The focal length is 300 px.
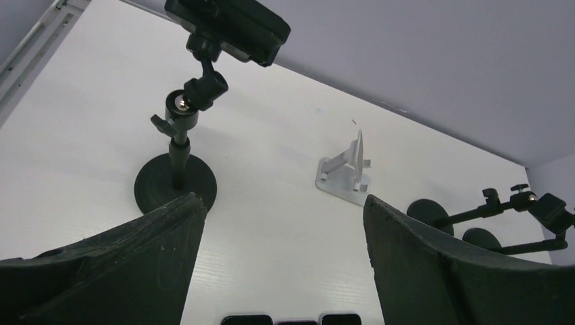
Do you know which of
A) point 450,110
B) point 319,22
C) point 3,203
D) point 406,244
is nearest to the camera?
point 406,244

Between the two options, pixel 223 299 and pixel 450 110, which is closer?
pixel 223 299

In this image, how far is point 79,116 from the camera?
0.417 meters

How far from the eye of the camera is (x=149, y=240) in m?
0.093

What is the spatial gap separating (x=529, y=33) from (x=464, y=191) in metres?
0.341

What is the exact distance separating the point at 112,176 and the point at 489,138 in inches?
33.34

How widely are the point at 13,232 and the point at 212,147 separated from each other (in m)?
0.263

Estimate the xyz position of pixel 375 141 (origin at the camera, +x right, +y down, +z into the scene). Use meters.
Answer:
(0.182, -0.053, 0.632)

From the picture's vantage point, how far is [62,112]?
410mm

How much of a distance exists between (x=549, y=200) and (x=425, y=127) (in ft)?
1.188

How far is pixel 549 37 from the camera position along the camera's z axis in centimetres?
49.9

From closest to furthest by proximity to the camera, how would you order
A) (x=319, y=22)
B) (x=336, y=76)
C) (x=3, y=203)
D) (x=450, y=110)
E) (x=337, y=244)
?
(x=3, y=203)
(x=337, y=244)
(x=319, y=22)
(x=336, y=76)
(x=450, y=110)

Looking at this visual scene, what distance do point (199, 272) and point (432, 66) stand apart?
0.565 m

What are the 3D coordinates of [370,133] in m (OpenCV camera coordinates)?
(0.171, -0.070, 0.635)

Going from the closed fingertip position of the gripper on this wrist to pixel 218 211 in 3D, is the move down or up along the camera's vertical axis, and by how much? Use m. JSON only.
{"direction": "down", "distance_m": 0.052}

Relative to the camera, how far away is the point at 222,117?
1.664ft

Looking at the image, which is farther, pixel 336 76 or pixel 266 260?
pixel 336 76

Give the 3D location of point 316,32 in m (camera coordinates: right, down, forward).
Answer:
(0.048, -0.251, 0.552)

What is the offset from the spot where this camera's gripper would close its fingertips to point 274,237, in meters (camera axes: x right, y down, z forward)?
(-0.022, 0.096, 0.310)

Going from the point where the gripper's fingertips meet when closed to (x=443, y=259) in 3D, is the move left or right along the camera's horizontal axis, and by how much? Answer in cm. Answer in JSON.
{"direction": "right", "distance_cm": 4.1}

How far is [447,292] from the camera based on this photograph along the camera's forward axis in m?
0.065

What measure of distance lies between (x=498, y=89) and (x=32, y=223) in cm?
82.5

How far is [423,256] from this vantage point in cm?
7.8

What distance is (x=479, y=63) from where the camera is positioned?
0.564 metres

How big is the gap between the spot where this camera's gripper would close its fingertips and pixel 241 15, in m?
0.126

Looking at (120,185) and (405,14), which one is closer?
(120,185)

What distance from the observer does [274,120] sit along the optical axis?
548 millimetres
